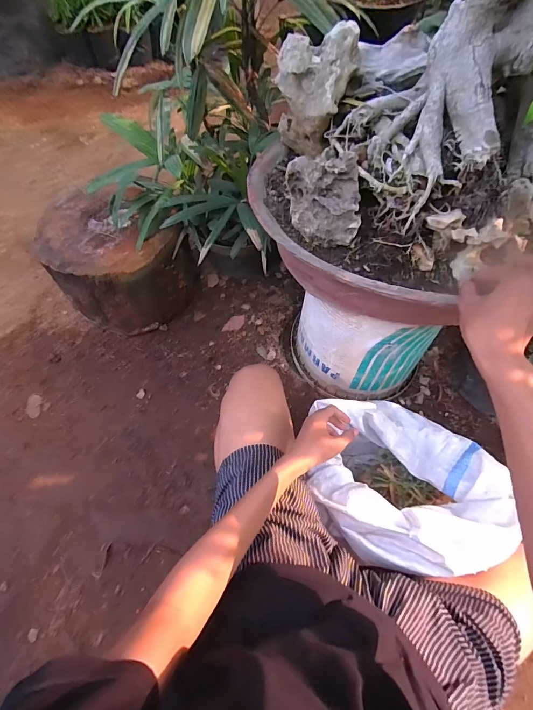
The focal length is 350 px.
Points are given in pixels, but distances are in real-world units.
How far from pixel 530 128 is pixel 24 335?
1155mm

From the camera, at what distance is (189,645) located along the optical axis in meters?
0.370

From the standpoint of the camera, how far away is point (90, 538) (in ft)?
2.424

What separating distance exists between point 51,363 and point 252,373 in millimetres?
584

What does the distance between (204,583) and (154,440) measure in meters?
0.494

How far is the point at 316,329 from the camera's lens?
0.706 m

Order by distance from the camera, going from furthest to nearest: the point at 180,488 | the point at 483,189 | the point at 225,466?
the point at 180,488 > the point at 225,466 > the point at 483,189

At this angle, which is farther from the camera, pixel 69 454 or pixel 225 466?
pixel 69 454

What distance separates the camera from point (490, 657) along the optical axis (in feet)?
1.542

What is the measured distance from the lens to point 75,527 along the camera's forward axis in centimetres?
75.8

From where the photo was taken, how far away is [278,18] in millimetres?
626

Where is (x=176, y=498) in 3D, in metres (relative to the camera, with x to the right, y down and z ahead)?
(-0.200, 0.320, 0.787)

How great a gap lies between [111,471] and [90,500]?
0.070 metres

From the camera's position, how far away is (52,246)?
811 mm

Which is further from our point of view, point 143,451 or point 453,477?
point 143,451

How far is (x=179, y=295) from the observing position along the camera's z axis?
0.960 metres

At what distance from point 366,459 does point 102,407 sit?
647 mm

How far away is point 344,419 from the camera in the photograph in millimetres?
621

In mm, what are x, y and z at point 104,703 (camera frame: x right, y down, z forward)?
(-108, 232, 236)

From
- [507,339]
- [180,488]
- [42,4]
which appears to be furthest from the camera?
[42,4]

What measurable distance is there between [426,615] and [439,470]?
0.244 m

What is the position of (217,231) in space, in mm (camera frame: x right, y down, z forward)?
(-98, -251, 717)
